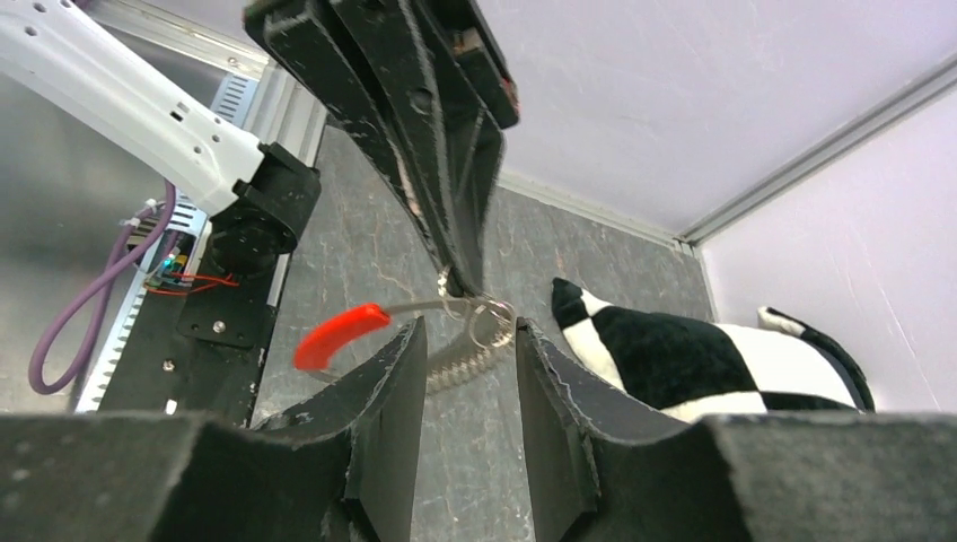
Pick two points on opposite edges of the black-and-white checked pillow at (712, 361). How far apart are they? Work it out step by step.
Physical span: about 39.3 cm
Edge pixels: (568, 342), (866, 383)
Span in pixels = sqrt((866 - 568)^2 + (383 - 342)^2) = 301 px
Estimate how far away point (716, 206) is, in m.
0.904
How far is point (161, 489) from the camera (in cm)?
3.1
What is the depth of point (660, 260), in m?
0.860
